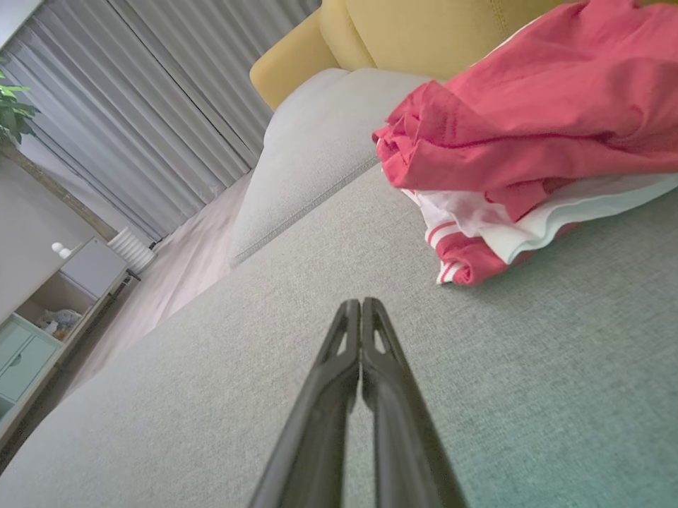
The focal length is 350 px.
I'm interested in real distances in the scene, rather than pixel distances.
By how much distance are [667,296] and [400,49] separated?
0.999m

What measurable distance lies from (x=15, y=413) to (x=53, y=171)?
251.9cm

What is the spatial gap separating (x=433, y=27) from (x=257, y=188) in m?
0.477

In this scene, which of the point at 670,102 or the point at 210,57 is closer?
the point at 670,102

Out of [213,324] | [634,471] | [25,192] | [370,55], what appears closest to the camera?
[634,471]

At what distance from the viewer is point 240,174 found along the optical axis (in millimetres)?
3750

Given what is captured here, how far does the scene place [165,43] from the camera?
10.499ft

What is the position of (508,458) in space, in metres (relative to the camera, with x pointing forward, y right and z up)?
(0.120, 0.063, -0.077)

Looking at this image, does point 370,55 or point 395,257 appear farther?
point 370,55

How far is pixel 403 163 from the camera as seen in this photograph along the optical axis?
18.6 cm

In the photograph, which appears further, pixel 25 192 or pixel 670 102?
pixel 25 192

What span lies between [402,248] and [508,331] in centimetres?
10.1

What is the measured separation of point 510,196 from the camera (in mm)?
174

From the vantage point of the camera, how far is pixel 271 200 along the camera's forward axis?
687 mm

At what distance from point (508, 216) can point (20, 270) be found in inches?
130.88

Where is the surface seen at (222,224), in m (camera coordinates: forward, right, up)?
(2.645, -0.863, 0.218)

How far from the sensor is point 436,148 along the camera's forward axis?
0.489 feet

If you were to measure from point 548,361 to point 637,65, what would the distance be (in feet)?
0.428

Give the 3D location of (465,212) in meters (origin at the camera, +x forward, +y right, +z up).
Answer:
(0.202, 0.074, 0.025)

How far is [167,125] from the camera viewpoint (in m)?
3.483

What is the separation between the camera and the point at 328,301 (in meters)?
0.246

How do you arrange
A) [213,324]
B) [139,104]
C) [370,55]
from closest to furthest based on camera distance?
[213,324] < [370,55] < [139,104]

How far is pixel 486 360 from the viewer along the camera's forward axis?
0.150m
